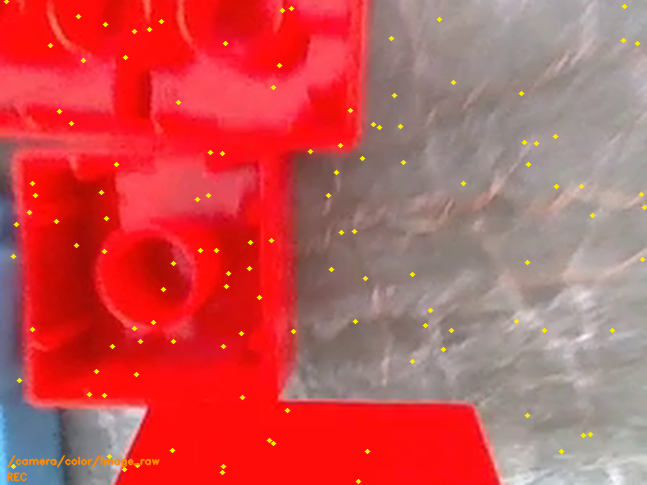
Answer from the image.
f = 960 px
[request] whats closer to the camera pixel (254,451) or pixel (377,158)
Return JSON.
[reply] {"result": "pixel (254,451)"}
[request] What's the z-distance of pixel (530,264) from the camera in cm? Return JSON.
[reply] {"result_cm": 13.5}
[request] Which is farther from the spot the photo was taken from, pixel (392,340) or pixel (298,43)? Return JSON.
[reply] {"result": "pixel (392,340)"}
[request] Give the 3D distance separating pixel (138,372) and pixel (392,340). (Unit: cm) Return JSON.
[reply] {"result_cm": 3.7}
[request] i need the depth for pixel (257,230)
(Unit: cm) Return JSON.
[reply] {"result_cm": 12.5}
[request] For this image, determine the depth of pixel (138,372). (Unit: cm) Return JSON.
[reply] {"result_cm": 12.4}
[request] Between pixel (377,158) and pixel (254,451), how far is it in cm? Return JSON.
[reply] {"result_cm": 6.5}
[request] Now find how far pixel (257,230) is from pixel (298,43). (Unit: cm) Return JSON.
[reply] {"result_cm": 2.5}
